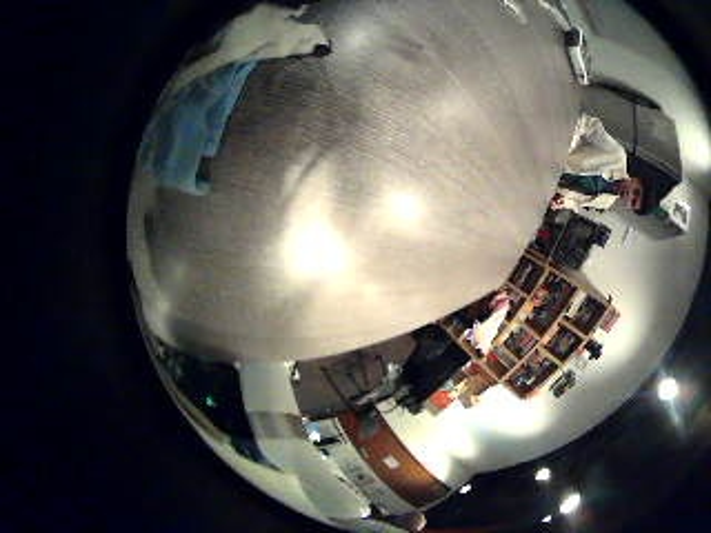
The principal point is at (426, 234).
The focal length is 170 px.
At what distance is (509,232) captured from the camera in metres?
0.30

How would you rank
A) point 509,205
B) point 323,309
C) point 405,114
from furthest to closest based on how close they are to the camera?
point 509,205
point 323,309
point 405,114

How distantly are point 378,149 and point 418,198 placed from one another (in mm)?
52

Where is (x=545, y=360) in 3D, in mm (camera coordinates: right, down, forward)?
(1327, 1406, 1300)

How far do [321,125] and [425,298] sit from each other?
214 millimetres

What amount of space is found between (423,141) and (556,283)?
6.678 ft

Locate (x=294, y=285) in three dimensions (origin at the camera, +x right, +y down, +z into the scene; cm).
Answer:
(-9.9, 3.8, 10.2)

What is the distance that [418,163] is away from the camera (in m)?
0.12

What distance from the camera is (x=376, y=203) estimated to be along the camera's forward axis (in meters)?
0.12

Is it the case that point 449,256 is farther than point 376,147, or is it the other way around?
point 449,256

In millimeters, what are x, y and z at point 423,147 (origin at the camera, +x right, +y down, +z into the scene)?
(-2, -66, 117)

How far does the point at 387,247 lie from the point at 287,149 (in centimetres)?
10.2

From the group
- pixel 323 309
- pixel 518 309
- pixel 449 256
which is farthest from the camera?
pixel 518 309

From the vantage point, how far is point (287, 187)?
0.08m

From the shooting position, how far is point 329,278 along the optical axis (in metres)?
0.12

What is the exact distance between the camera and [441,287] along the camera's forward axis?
22.8 cm

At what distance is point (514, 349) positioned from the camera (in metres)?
1.57

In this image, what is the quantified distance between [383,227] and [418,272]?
7.5 cm

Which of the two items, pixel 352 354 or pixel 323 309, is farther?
pixel 352 354

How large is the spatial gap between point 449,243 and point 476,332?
1.24 metres

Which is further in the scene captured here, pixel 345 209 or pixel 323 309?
pixel 323 309

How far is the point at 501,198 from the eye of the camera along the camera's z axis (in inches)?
8.69

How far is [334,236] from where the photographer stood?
10.7 cm
